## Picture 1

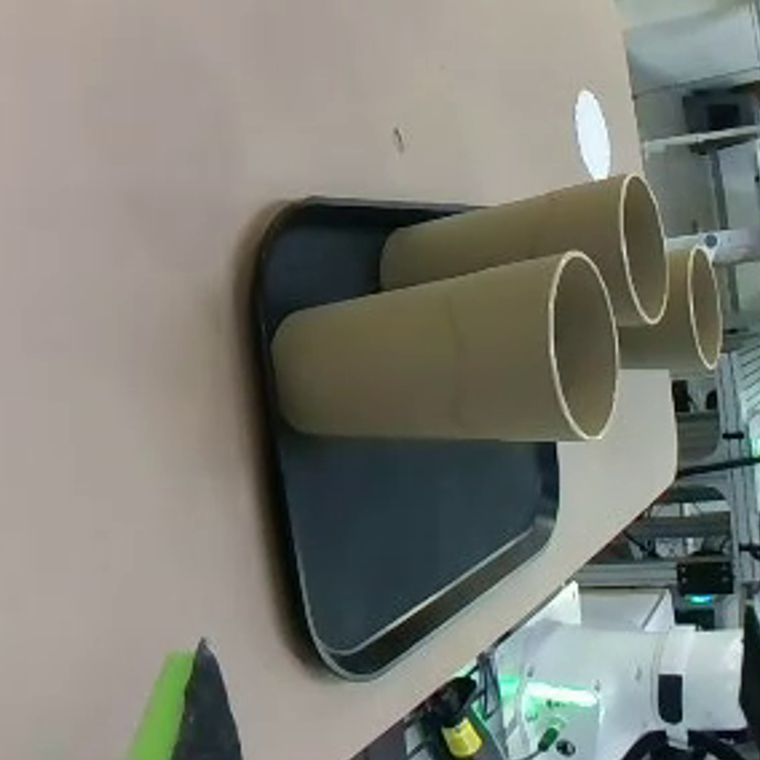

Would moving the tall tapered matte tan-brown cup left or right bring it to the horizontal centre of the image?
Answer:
left
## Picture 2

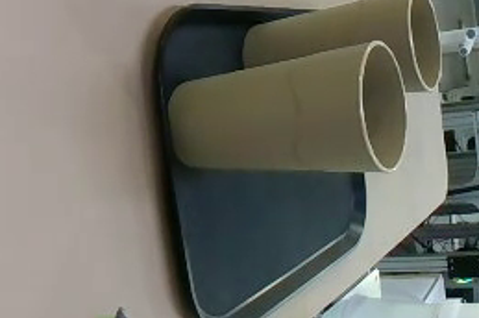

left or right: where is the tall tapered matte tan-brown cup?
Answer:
right
